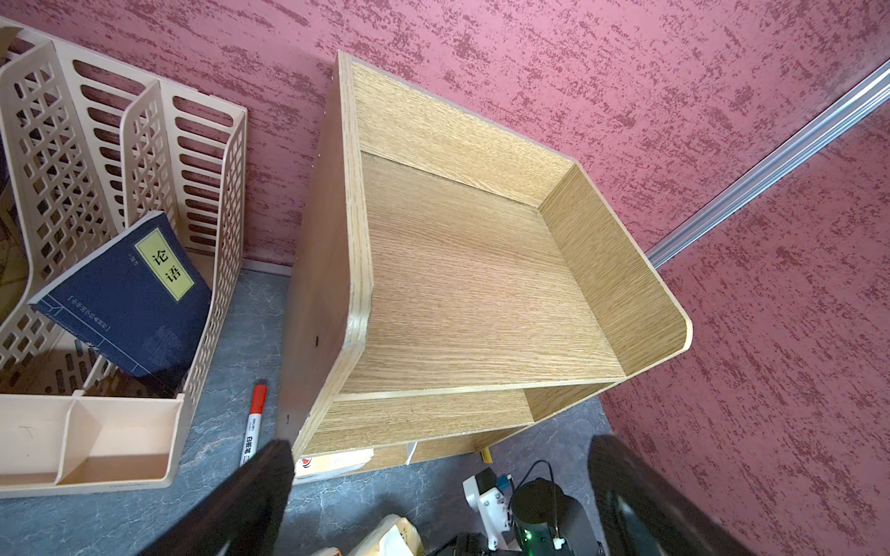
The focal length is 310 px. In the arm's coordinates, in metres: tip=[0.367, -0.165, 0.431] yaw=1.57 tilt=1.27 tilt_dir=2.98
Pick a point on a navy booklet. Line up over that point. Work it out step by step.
Navy booklet: at (130, 293)
Where the gripper would land: (352, 509)
Offset right in the image: about -0.231 m
Offset up in the image: about 0.194 m
Image right, in the arm's axes = (cos(yaw), sin(yaw)) = (cos(1.57), sin(1.57)) = (0.001, 1.000)
Image up, in the arm's axes = (-sin(yaw), cos(yaw)) = (-1.000, 0.001)
Move = offset right * image right + offset up * image up = -0.231 * (0.001, 1.000) + 0.194 * (-1.000, 0.001) = (-0.194, -0.231) m
Target = tip + move = (0.367, -0.165) + (-0.194, -0.231) = (0.173, -0.396) m
Distance to move = sqrt((-0.194)^2 + (-0.231)^2) = 0.302 m
Already lined up (within 0.02 m)? 0.302 >= 0.02, so no
